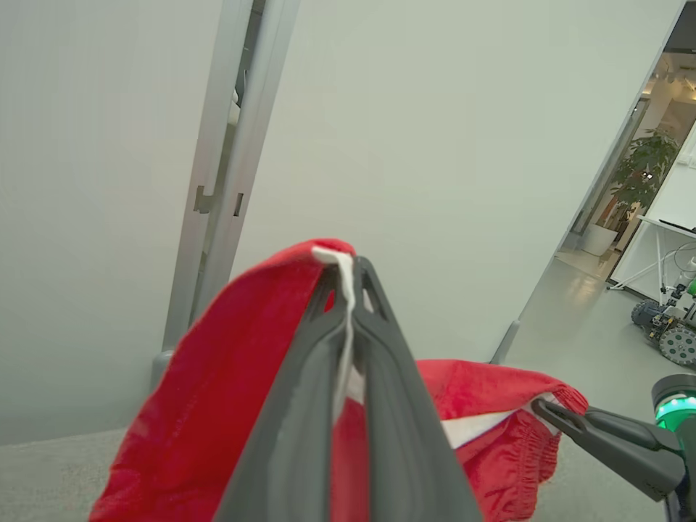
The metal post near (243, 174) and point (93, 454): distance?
350 mm
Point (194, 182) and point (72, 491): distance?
343 mm
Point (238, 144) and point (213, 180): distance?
58 mm
